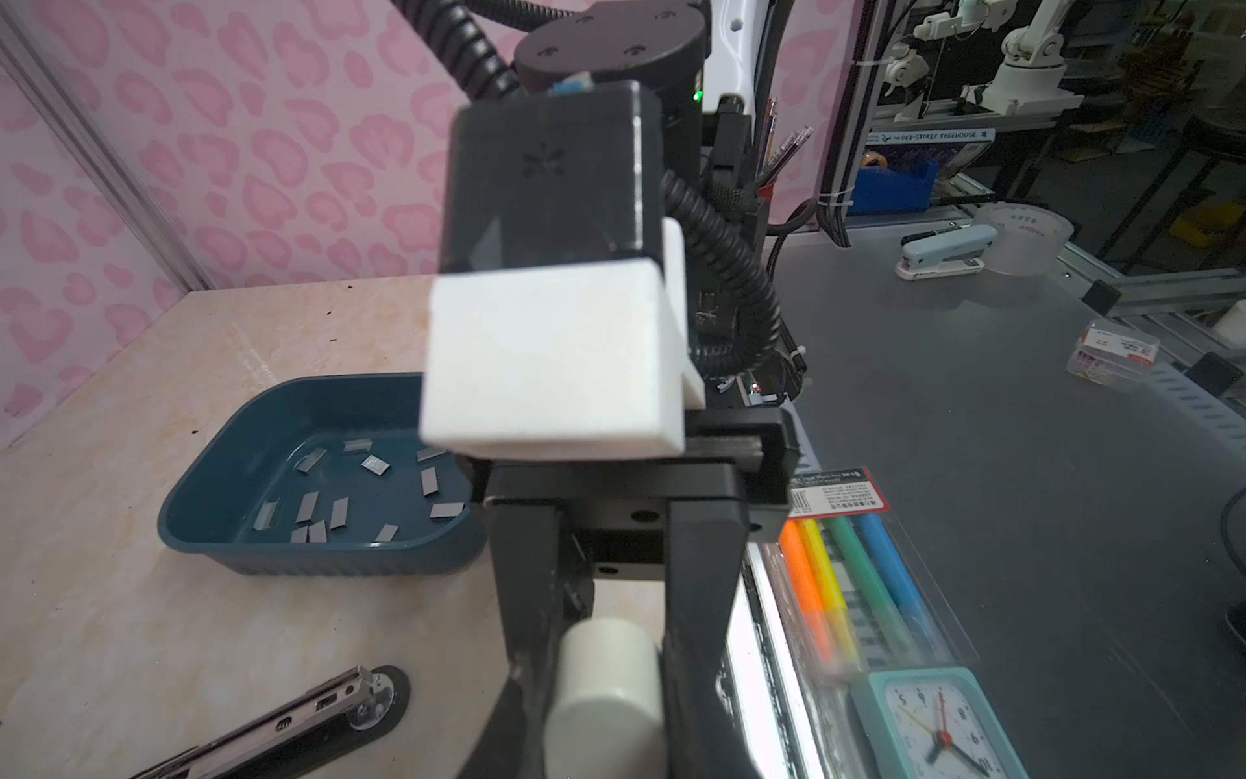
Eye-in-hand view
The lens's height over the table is 32.2 cm.
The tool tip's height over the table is 22.0 cm.
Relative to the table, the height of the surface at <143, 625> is 0.0 cm.
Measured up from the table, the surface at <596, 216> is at 29.8 cm.
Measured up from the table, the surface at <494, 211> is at 29.8 cm.
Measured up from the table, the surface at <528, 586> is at 21.4 cm.
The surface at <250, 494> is 1.6 cm above the table.
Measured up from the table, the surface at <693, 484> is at 22.5 cm.
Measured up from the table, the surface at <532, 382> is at 28.3 cm.
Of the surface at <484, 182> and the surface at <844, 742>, the surface at <484, 182> is higher.
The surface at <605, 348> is 28.7 cm above the table.
